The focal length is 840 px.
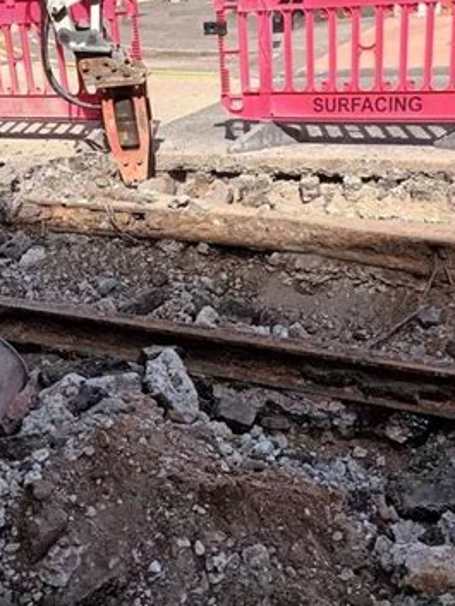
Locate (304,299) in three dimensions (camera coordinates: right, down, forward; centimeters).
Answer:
(61, -2, 669)

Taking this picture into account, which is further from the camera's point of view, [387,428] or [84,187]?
[84,187]

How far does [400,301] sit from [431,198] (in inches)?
65.6

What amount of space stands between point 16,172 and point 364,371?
5121 millimetres

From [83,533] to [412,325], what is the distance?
308 cm

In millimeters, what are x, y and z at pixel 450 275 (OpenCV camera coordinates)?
(1713, -204, 6587)

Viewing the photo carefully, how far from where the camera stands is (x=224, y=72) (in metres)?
9.41

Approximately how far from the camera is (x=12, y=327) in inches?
241

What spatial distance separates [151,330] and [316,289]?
168cm

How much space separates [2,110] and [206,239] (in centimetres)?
468

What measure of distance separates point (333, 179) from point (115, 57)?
2.47 m

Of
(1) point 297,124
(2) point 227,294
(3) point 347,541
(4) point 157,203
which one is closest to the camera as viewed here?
(3) point 347,541

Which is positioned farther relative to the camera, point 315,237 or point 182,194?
point 182,194

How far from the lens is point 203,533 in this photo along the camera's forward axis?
4.09 metres

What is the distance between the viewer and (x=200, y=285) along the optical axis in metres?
6.86

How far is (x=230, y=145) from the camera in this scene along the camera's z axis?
9073mm

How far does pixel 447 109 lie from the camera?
850 cm

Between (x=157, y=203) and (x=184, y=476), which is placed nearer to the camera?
(x=184, y=476)

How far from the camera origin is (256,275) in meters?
7.02

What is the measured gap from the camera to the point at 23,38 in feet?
33.4

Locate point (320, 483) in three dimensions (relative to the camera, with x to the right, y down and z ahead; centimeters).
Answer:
(49, 96, 444)

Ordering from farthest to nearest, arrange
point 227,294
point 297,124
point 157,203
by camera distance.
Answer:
point 297,124 → point 157,203 → point 227,294

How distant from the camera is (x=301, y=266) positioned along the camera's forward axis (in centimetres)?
697
